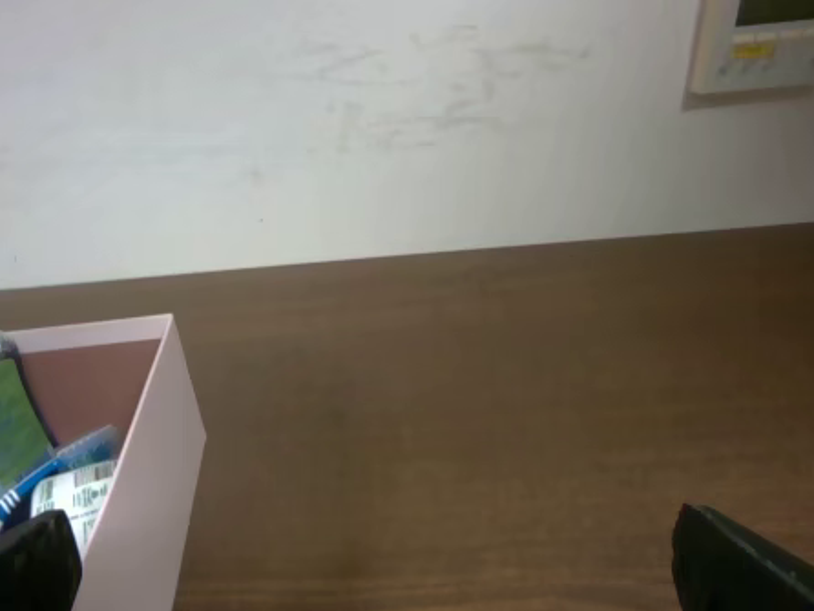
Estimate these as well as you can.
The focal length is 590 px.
Input: I want to know the distance between the gripper fingertips and the box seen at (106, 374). Tell me briefly.
Output: Distance from the fingertips to the box: 11.8 inches.
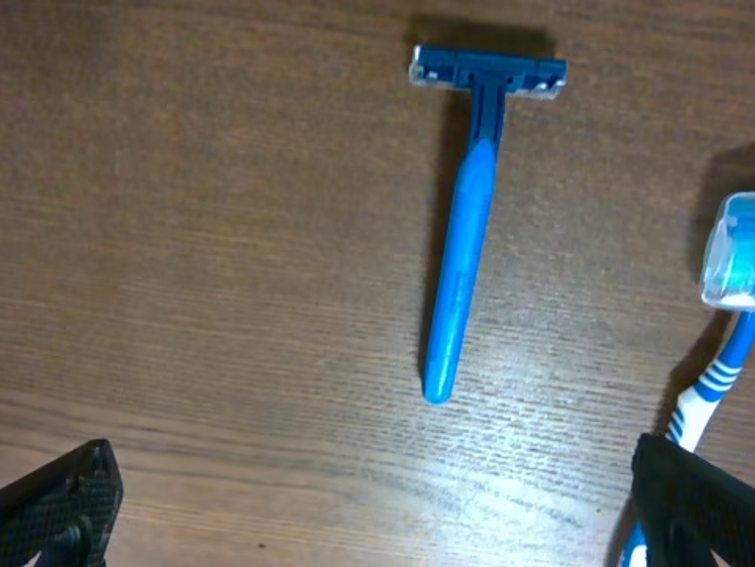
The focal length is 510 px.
Input: I want to know the distance between the gripper fingertips and the blue razor seen at (496, 76). Reply in plain English.
Output: Distance from the fingertips to the blue razor seen at (496, 76): 4.3 inches.
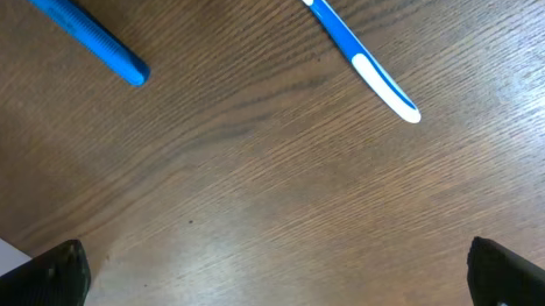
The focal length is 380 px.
Input: I want to know the distance between the gripper fingertips and the blue razor seen at (124, 62). Reply in plain English.
Output: Distance from the fingertips to the blue razor seen at (124, 62): 5.3 inches.
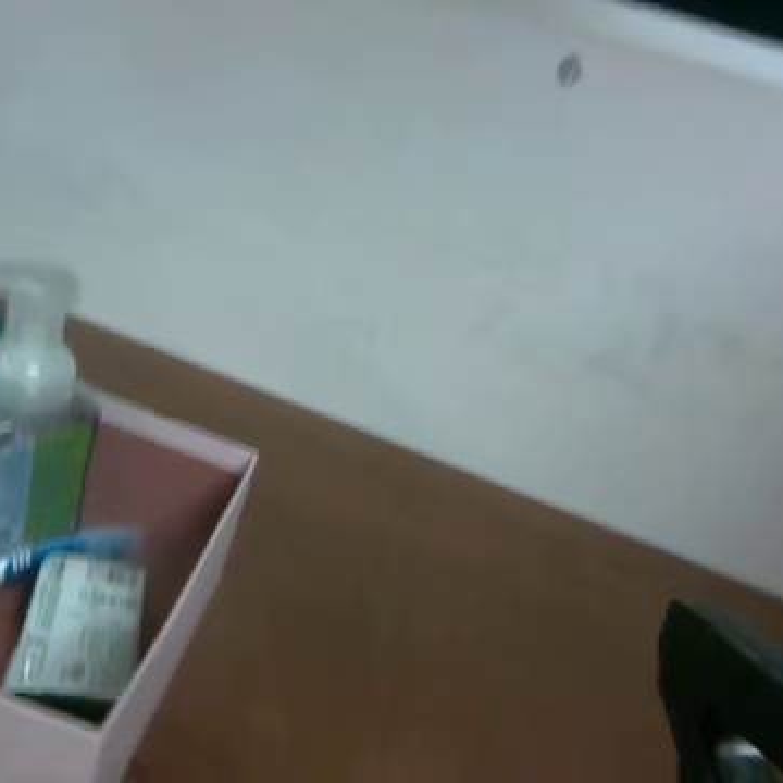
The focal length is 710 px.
Input: I want to know the distance between the gripper fingertips and the blue-and-white toothbrush. Tell me briefly.
Output: Distance from the fingertips to the blue-and-white toothbrush: 11.9 inches.
